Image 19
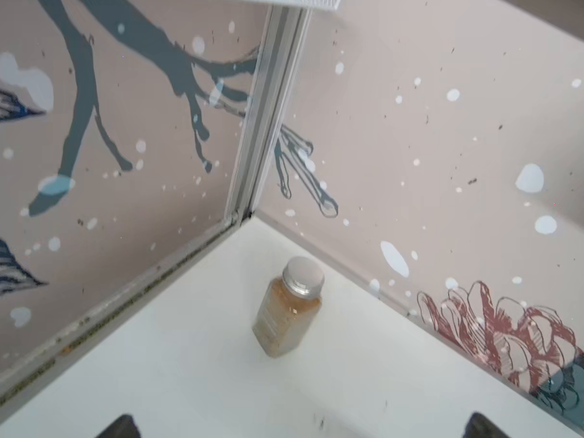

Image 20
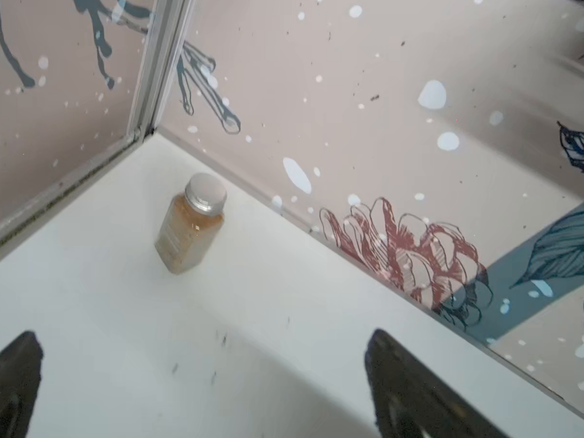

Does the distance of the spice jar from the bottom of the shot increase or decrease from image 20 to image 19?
decrease

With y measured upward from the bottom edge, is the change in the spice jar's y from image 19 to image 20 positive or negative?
positive

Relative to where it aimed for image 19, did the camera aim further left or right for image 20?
right

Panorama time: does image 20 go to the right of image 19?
yes

